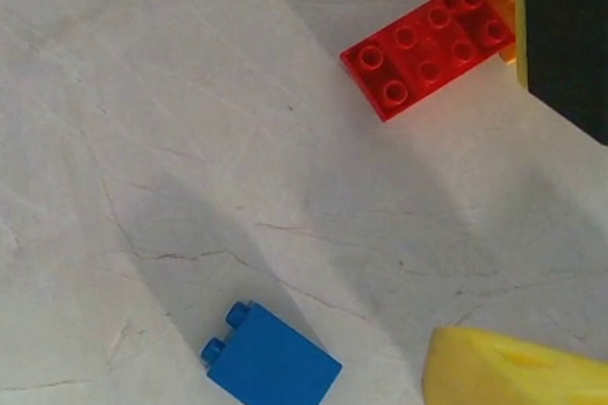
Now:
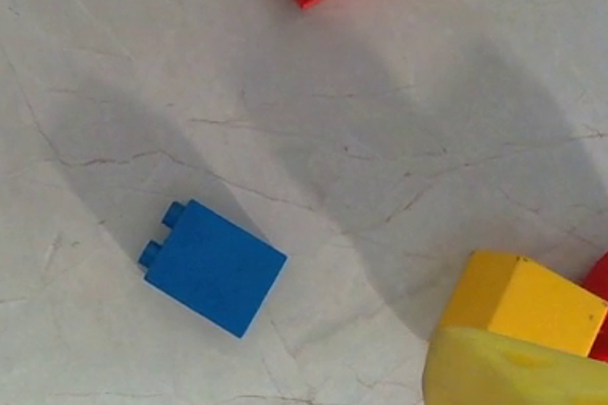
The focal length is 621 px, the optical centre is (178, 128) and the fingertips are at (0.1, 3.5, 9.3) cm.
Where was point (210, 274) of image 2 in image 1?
[269, 377]
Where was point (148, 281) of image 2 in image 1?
[210, 377]
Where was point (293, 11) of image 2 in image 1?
[362, 129]
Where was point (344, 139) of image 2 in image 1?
[400, 254]
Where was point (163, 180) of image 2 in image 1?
[227, 279]
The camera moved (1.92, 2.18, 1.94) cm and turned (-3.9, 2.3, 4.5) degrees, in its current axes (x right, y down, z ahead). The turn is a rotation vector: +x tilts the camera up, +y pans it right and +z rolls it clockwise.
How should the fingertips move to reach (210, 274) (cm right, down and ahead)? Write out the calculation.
Match in image 1: (269, 377)
Lens distortion: small
Corrected for the turn = (269, 377) rotated by (3.9, -2.3, -4.5) degrees = (259, 321)
Shift in x = 259 - 210 = 49 px
Pixels from centre = 259 - 178 = 81 px
Depth = (focal length × move right - pixels from centre × move ahead) / shift = (621 × 1.92 - 81 × 1.94) / 49 = (1192.32 - 157.14) / 49 = 1035.18 / 49 = 21.1 cm
Right of the camera = (x - centre x) × depth / focal length = (210 - 178) × 21.1 / 621 = 1.1 cm
Down from the camera = (y - centre y) × depth / focal length = (274 - 128) × 21.1 / 621 = 5.0 cm
Offset = (right, down, depth) - fingertips = (1.1, 5.0, 21.1) - (0.1, 3.5, 9.3) = (1.0, 1.5, 11.8) cm
Between the fingers? no
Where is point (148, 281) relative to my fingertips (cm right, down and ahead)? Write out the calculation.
Match in image 1: (210, 377)
Lens distortion: small
Corrected for the turn = (210, 377) rotated by (3.9, -2.3, -4.5) degrees = (202, 327)
Shift in x = 202 - 148 = 54 px
Pixels from centre = 202 - 178 = 24 px
Depth = (focal length × move right - pixels from centre × move ahead) / shift = (621 × 1.92 - 24 × 1.94) / 54 = (1192.32 - 46.56) / 54 = 1145.76 / 54 = 21.2 cm
Right of the camera = (x - centre x) × depth / focal length = (148 - 178) × 21.2 / 621 = -1.0 cm
Down from the camera = (y - centre y) × depth / focal length = (281 - 128) × 21.2 / 621 = 5.2 cm
Offset = (right, down, depth) - fingertips = (-1.0, 5.2, 21.2) - (0.1, 3.5, 9.3) = (-1.1, 1.7, 11.9) cm
Between the fingers? no
